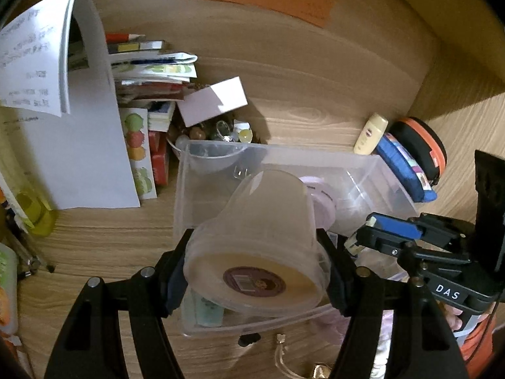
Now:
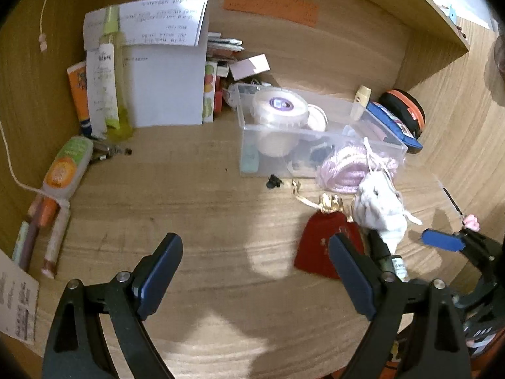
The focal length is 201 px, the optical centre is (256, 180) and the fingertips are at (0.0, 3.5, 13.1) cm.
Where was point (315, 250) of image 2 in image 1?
out of view
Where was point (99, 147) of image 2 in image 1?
[22, 256]
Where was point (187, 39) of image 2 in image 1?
[51, 100]
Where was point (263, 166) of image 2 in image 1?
[231, 318]
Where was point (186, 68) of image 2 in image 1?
[92, 129]
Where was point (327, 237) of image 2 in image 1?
out of view
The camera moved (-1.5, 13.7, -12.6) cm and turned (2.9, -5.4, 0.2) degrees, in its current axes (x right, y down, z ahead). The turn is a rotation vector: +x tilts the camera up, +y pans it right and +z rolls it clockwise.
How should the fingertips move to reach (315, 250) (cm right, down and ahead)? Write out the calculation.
Match in image 1: out of view, so can't triangulate
Estimated depth ≈ 17.6 cm
Right of the camera ≈ 5.6 cm
Down from the camera ≈ 6.5 cm
From the fingertips = (right, down, depth) − fingertips = (5.6, 6.5, 17.6) − (0.0, 3.5, 13.1) = (5.6, 3.0, 4.5) cm
Between the fingers? no
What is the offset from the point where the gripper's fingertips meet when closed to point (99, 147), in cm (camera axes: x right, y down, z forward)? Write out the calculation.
Match in image 1: (22, 256)
Lens distortion: too large to triangulate
Estimated depth ≈ 23.2 cm
Right of the camera ≈ -23.6 cm
Down from the camera ≈ -5.0 cm
From the fingertips = (right, down, depth) − fingertips = (-23.6, -5.0, 23.2) − (0.0, 3.5, 13.1) = (-23.6, -8.5, 10.1) cm
Between the fingers? no
